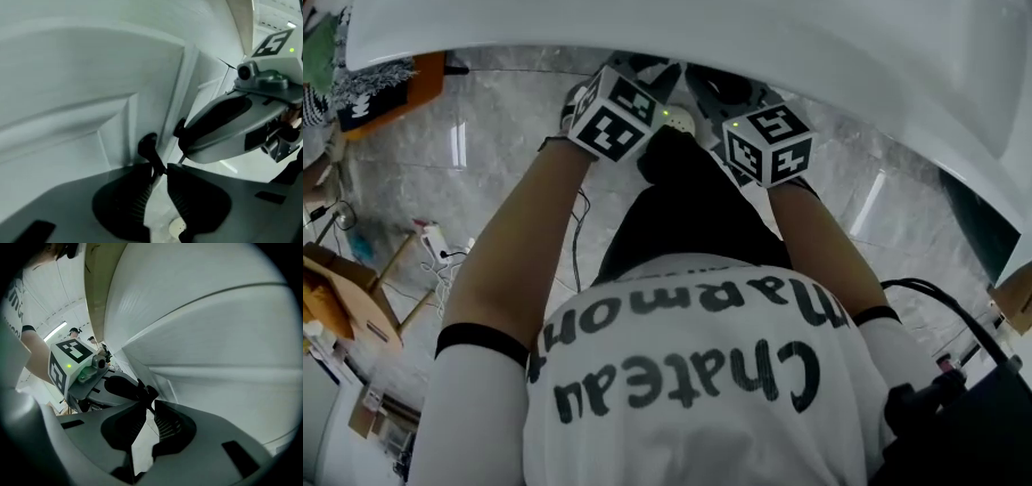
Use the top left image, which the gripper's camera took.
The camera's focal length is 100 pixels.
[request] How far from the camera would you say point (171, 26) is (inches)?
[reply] 2.6
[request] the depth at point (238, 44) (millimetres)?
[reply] 190
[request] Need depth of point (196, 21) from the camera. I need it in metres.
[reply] 0.074
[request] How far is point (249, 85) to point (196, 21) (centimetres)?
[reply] 10.1
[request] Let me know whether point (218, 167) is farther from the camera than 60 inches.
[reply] no
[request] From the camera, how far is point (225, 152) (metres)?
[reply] 0.075
